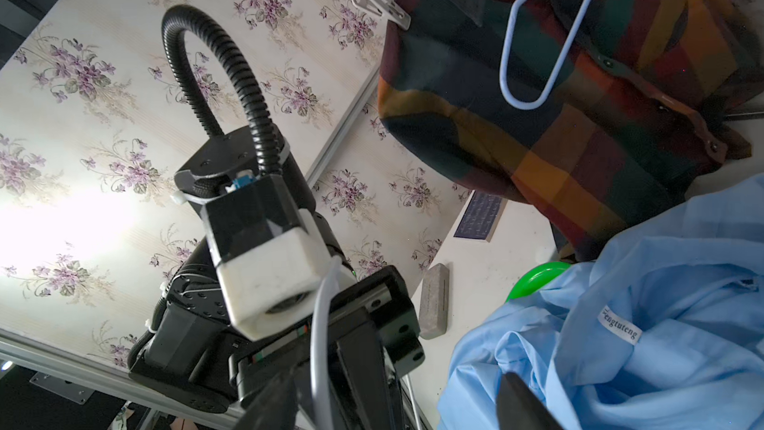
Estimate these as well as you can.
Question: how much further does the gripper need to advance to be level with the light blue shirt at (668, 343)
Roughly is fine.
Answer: The approach-axis offset between the TCP and the light blue shirt at (668, 343) is 0.12 meters.

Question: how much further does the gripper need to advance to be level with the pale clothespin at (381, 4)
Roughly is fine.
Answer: The approach-axis offset between the TCP and the pale clothespin at (381, 4) is 0.27 meters.

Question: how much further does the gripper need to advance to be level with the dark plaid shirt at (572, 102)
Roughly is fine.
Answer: The approach-axis offset between the TCP and the dark plaid shirt at (572, 102) is 0.31 meters.

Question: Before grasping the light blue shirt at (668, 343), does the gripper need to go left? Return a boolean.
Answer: false

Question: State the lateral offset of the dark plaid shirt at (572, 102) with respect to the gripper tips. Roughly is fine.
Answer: The left-right offset of the dark plaid shirt at (572, 102) with respect to the end effector is 0.20 meters to the right.

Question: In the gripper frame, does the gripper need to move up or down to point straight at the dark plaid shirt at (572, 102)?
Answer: In gripper coordinates, pointing straight at the dark plaid shirt at (572, 102) requires the gripper to move up.

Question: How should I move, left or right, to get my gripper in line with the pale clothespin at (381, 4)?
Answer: From the hand's current position, the pale clothespin at (381, 4) is to the left.

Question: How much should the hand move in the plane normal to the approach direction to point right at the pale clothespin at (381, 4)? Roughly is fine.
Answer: Aligning the claw with the pale clothespin at (381, 4) in the end effector's frame takes 0.01 meters to the left and 0.12 meters up.

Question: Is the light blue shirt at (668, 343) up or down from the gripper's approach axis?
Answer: In the gripper's frame, pointing straight at the light blue shirt at (668, 343) requires the gripper to move down.

